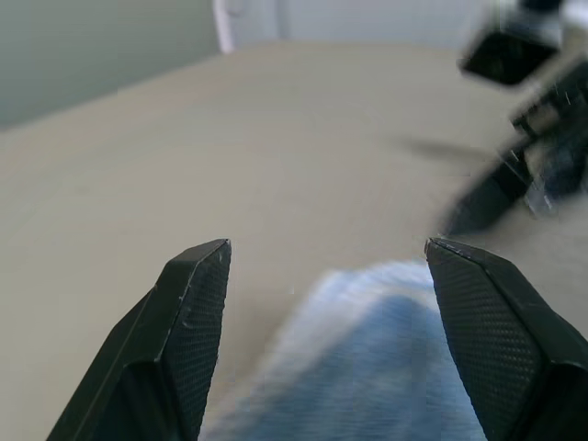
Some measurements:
Prompt: Can you tell how far the spot at (550, 41) is from the camera? Report lengths in cm. A rough figure will do. Number only.
Response: 19

Prompt: Are the camera and the spot at (520, 290) separated by more than 10cm? Reply YES or NO.
Response: NO.

Prompt: How much greater is the camera distance to the spot at (452, 307) than to the spot at (186, 427)? Report lengths in cm. A rough figure will do. Number only.
Response: 2

Prompt: Give me the range from the camera to the spot at (515, 318). Report lengths in cm. A rough figure will do. Number only.
Response: 6

Prompt: So is the spot at (562, 333) further from the camera than 2.7cm, would you say? Reply YES or NO.
Response: YES.

